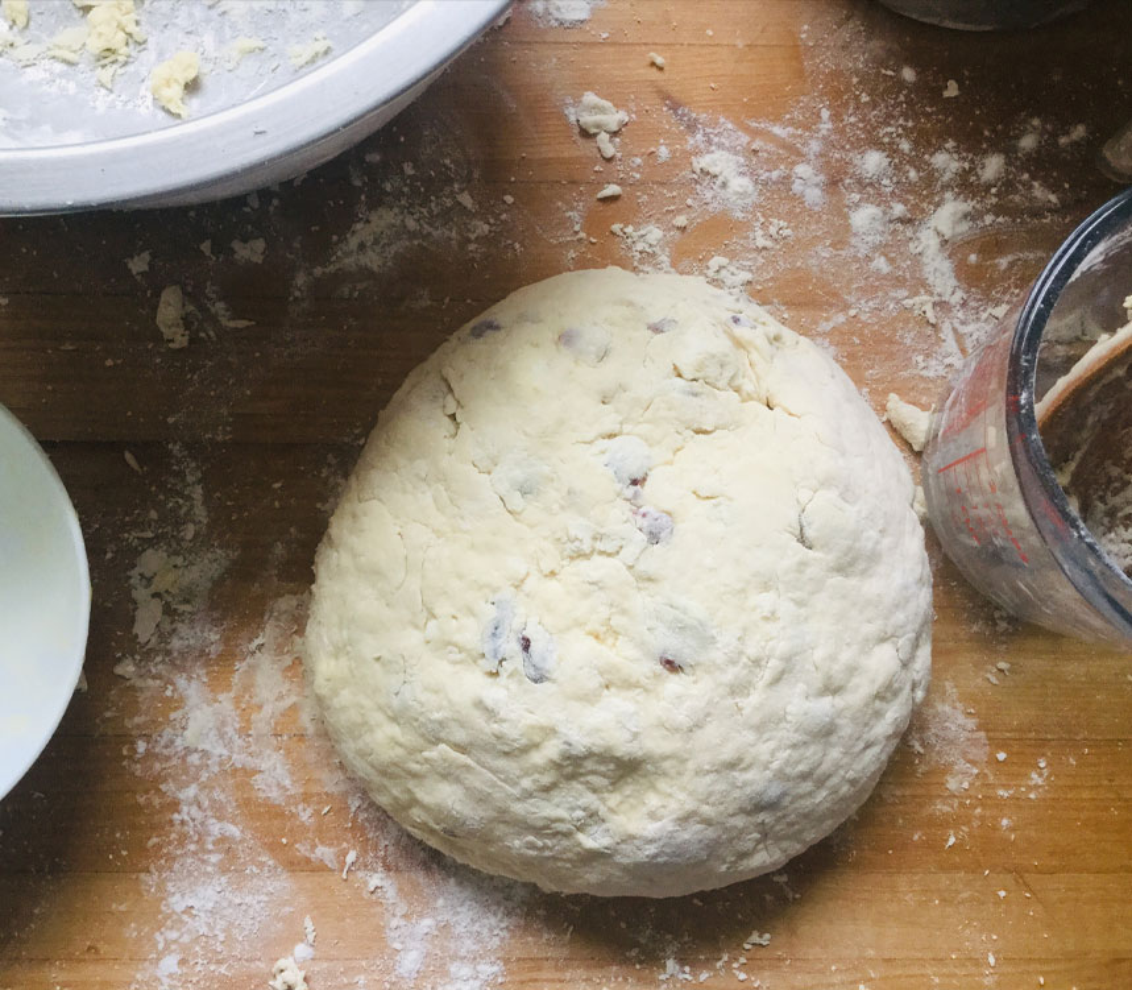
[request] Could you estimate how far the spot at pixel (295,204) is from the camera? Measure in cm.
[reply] 54.6 cm
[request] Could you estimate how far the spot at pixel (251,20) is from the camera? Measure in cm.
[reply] 50.4 cm
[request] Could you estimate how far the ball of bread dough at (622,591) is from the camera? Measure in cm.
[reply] 47.4 cm
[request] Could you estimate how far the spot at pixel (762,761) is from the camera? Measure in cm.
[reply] 47.8 cm
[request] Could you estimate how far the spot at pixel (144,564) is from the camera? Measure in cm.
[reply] 54.0 cm
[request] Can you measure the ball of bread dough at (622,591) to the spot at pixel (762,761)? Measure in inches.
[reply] 2.8 in
